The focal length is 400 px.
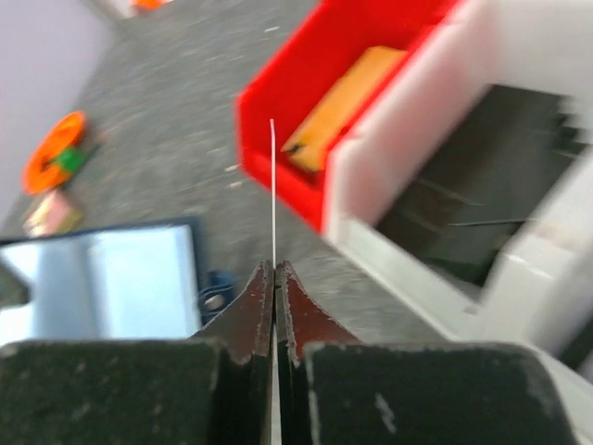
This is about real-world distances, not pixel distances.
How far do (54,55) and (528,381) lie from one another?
0.96 m

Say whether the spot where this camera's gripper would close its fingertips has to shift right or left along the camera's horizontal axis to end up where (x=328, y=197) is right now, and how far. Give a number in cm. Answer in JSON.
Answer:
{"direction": "right", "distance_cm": 2.8}

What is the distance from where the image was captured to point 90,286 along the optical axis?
248mm

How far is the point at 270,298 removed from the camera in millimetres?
105

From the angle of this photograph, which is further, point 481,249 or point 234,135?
point 234,135

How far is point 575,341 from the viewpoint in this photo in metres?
0.19

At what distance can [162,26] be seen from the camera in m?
0.68

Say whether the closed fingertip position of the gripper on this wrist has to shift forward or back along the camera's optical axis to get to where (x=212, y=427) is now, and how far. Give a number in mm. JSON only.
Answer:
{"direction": "back", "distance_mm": 116}

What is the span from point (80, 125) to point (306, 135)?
17.30 inches

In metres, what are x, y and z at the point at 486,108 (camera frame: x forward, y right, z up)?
(0.271, 0.126, 0.076)

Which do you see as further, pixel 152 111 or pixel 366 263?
pixel 152 111

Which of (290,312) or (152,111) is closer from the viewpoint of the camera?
(290,312)

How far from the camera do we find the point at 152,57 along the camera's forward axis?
0.65 m

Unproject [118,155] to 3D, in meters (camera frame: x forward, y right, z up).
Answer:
(0.554, -0.252, 0.095)

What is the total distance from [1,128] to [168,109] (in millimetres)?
415

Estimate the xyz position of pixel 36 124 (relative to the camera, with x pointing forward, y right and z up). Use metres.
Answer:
(0.761, -0.511, 0.192)

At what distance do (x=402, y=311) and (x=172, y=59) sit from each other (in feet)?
1.72

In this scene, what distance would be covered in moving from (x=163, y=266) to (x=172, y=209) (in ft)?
0.61

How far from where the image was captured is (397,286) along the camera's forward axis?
0.755 ft

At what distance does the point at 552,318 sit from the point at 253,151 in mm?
237

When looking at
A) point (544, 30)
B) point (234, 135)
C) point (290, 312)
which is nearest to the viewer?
point (290, 312)

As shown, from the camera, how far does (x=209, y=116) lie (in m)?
0.47

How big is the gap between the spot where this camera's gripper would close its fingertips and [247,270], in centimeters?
19.3

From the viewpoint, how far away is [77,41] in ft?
2.65

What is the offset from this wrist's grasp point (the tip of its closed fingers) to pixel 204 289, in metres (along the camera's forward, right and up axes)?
(0.110, -0.052, -0.027)

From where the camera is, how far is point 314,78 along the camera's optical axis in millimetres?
341

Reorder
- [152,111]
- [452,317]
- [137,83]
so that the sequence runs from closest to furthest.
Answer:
[452,317]
[152,111]
[137,83]
